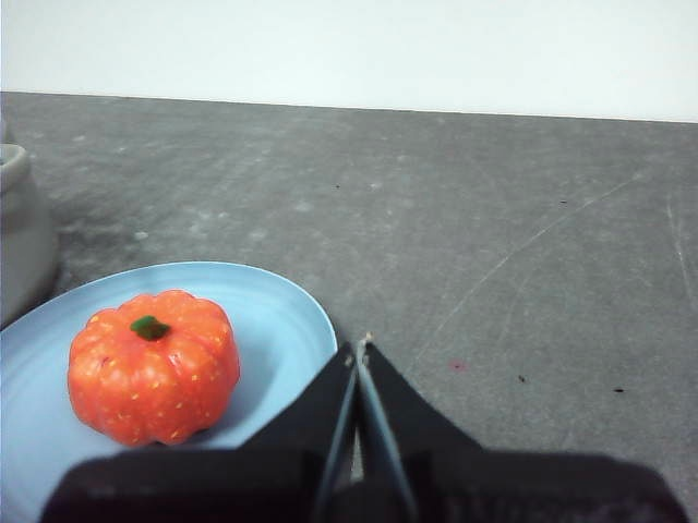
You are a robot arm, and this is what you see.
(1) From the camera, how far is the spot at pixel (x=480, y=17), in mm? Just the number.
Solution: 659
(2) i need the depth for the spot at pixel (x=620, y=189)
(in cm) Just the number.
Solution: 49
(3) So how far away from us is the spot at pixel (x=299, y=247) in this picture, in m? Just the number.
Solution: 0.41
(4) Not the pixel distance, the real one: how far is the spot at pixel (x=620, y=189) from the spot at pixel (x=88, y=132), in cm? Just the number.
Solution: 65
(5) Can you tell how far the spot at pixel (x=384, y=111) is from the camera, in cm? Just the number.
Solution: 73
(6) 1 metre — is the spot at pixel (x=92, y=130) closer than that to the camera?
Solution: yes
